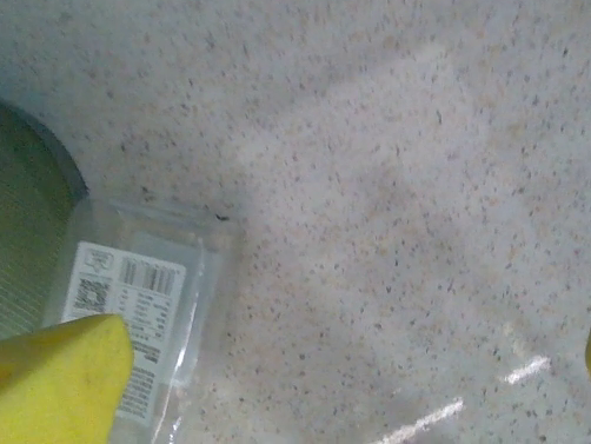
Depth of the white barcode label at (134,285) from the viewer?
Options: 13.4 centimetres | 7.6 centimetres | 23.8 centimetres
23.8 centimetres
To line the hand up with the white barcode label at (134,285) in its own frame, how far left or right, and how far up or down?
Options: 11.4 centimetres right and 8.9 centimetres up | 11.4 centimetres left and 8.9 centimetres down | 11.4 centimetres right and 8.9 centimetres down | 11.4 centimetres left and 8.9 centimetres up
11.4 centimetres left and 8.9 centimetres down
